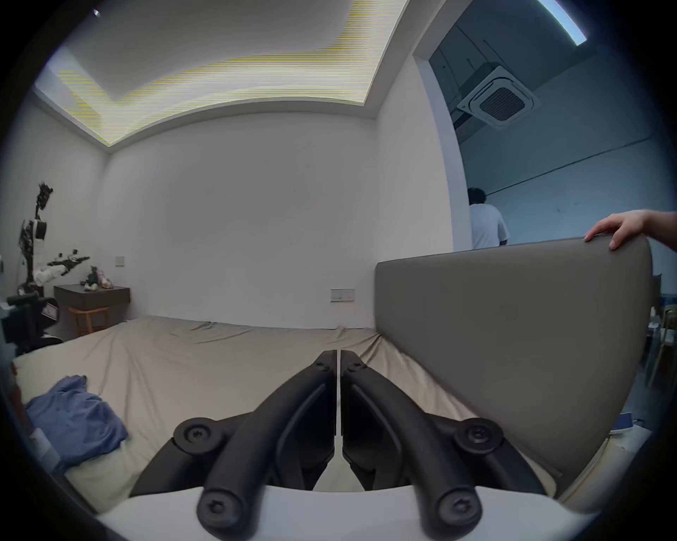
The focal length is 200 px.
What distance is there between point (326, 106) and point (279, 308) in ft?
5.890

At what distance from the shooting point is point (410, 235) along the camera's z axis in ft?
3.508

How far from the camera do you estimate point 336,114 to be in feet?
4.940

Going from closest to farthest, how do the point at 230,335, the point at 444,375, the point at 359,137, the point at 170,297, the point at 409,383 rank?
the point at 444,375
the point at 409,383
the point at 230,335
the point at 170,297
the point at 359,137

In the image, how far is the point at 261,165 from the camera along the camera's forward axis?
141.6 centimetres

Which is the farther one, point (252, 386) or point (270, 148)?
point (270, 148)

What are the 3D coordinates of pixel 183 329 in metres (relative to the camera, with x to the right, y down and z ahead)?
(-1.091, 0.416, 1.104)

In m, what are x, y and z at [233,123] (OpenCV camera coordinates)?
(-0.976, -1.380, 1.366)

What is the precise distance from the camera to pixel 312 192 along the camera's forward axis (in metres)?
1.477

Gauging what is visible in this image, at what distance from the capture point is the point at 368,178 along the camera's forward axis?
154.2 centimetres

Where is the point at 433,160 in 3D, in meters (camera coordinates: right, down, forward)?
(0.449, -0.526, 0.788)

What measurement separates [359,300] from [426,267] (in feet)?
2.687

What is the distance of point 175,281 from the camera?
1.314 m

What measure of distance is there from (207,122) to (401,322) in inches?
93.89

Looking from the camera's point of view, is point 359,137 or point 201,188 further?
point 359,137

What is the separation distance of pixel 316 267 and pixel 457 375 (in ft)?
3.821

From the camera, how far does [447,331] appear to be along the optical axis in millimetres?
614

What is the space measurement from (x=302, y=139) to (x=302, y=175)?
0.367 meters

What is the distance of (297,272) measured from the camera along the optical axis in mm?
1462

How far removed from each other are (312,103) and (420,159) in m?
1.201

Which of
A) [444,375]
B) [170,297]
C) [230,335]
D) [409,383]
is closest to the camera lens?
[444,375]

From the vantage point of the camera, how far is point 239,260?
1399mm

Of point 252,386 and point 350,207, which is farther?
point 350,207
